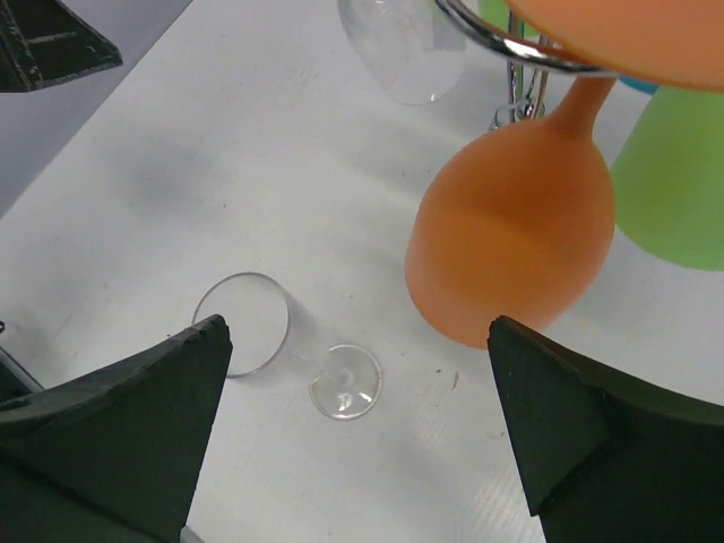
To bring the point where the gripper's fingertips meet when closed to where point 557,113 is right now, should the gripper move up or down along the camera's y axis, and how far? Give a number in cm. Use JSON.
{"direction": "up", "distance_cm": 6.4}

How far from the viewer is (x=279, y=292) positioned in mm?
217

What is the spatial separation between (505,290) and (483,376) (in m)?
0.240

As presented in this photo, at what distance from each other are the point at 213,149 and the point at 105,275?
0.197 metres

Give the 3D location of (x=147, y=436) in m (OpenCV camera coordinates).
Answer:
(-0.046, 0.034, 0.092)

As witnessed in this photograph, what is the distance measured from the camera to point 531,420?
0.372 ft

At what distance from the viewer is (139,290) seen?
0.492 meters

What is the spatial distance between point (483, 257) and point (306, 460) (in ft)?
0.991

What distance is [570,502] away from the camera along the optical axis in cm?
9.2

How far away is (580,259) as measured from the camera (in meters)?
0.152

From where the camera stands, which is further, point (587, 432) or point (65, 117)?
point (65, 117)

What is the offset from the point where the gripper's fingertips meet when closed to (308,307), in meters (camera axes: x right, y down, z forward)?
(-0.054, 0.015, 0.291)

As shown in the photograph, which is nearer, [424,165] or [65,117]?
[424,165]

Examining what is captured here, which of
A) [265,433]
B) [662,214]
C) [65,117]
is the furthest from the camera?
[65,117]

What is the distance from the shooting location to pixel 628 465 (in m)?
0.072

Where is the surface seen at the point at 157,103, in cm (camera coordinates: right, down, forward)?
(-28.3, -23.5, 60.1)

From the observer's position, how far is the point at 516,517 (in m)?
0.337

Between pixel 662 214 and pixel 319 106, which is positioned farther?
pixel 319 106

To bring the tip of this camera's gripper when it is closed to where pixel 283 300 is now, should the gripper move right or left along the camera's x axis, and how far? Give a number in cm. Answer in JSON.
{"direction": "left", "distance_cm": 3.8}

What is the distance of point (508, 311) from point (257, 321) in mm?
118

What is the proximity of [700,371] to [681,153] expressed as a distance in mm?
254

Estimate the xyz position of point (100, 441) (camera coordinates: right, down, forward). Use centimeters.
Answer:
(-4.6, 2.9, 7.6)

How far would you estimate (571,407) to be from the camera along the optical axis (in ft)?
0.301

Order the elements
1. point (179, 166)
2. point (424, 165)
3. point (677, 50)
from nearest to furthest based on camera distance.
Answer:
point (677, 50) → point (424, 165) → point (179, 166)

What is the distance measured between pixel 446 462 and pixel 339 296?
0.583 ft

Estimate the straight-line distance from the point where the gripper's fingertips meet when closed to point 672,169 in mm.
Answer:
148

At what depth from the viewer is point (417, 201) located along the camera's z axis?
0.457 meters
